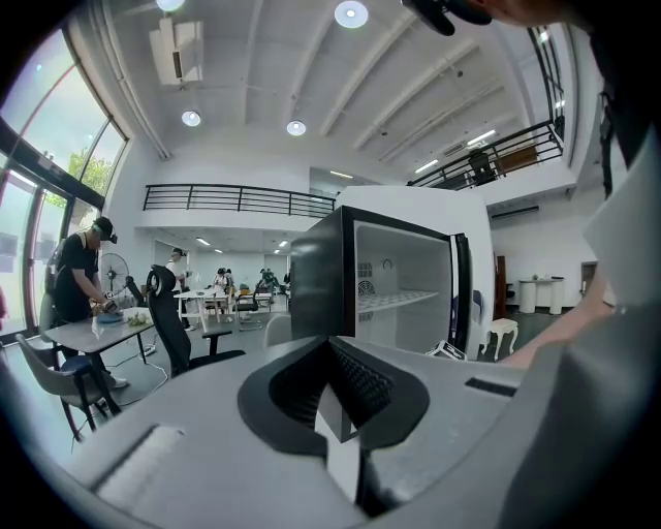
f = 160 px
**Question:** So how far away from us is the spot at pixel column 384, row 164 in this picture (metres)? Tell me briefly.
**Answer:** 5.59 metres from the camera.

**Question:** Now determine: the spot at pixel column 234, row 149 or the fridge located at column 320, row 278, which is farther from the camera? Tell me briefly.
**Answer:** The spot at pixel column 234, row 149, I'd say.

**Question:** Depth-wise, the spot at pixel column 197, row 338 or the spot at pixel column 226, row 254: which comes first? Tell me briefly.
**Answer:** The spot at pixel column 197, row 338 is nearer the lens.

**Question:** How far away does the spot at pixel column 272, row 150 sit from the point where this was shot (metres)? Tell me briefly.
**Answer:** Close to 4.04 metres.

